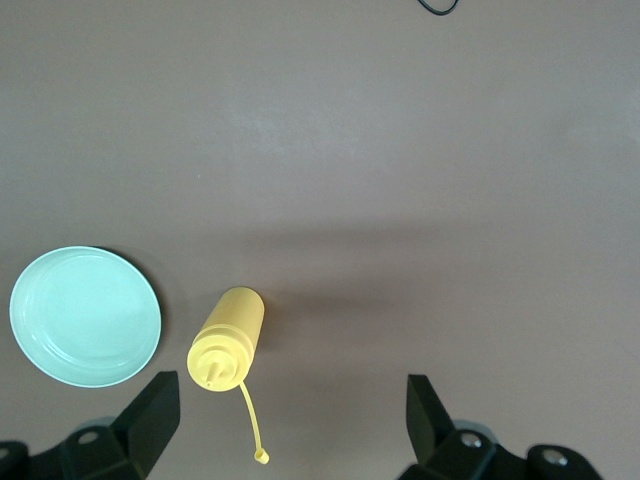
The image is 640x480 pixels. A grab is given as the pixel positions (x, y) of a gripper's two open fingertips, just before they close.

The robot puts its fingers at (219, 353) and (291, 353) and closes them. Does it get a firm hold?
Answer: No

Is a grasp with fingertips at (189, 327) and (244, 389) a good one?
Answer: Yes

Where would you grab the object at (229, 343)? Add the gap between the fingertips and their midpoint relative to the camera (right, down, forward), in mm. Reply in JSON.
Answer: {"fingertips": [[183, 339], [257, 372]], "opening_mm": 82, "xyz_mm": [-103, 117, 393]}

